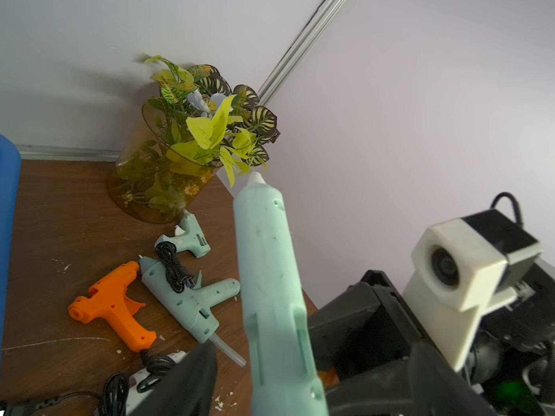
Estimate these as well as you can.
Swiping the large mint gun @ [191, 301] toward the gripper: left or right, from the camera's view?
right
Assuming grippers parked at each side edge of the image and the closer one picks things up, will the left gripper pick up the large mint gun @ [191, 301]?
yes
